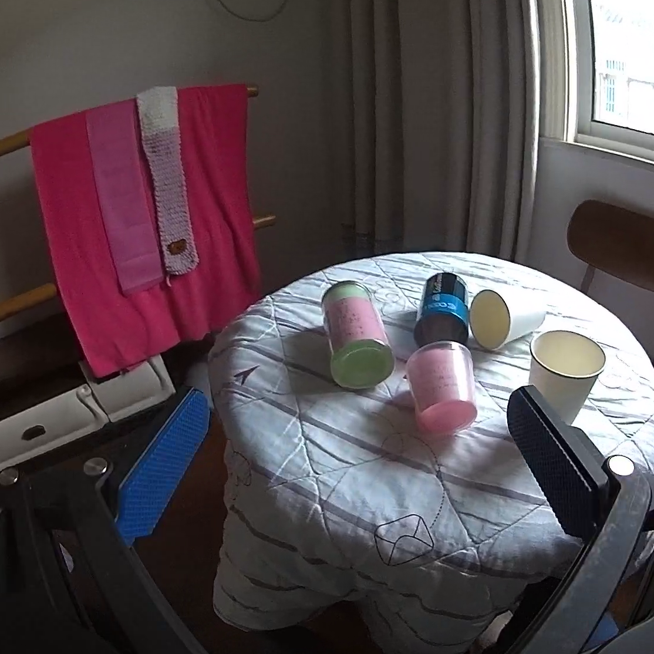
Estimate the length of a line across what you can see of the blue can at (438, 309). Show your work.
Physical span ≈ 5.8 cm
Edges: (418, 310), (467, 308)
Span in the image = √((467 - 418)² + (310 - 308)²) = 49 px
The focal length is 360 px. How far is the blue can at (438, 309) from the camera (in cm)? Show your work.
Depth = focal length × physical span / span in the image = 360 × 5.8 / 49 = 42.6 cm
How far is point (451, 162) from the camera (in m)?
1.082
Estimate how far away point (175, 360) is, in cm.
119.1
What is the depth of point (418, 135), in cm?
116.2
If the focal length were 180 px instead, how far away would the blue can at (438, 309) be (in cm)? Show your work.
Depth = focal length × physical span / span in the image = 180 × 5.8 / 49 = 21.3 cm
